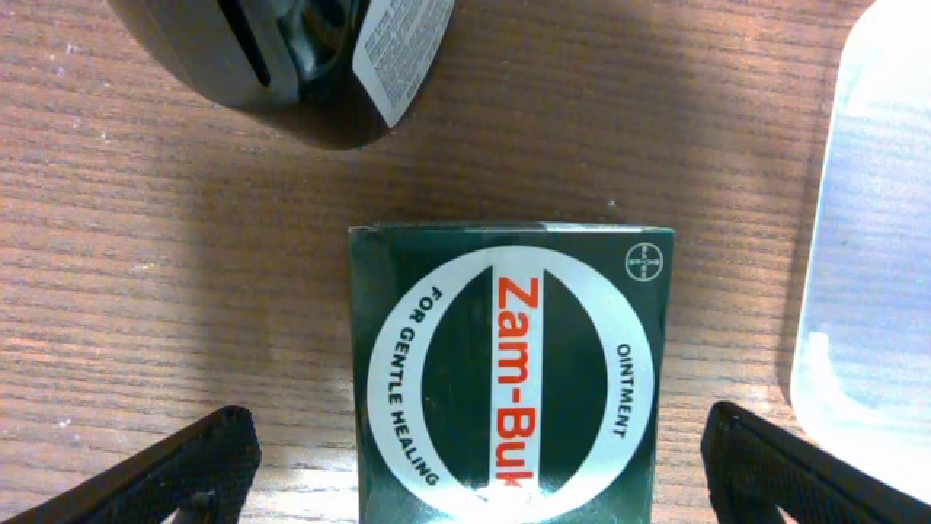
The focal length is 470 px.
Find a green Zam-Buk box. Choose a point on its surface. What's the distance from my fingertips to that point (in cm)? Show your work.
Where the fingertips would meet: pixel (464, 430), depth ≈ 9.5 cm
Green Zam-Buk box: pixel (509, 313), depth ≈ 8.7 cm
Forward = object depth - fingertip depth = 8.7 - 9.5 = -0.8 cm
Right of the fingertips ≈ 0.8 cm
Down from the fingertips ≈ -2.4 cm
Total distance = √(forward² + right² + down²) = √((-0.8)² + 0.8² + (-2.4)²) = 2.7 cm
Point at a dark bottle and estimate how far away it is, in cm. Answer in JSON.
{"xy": [314, 64], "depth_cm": 5.7}
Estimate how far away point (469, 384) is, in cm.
8.8
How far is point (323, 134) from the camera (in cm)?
8.2
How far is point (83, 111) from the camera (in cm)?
10.3
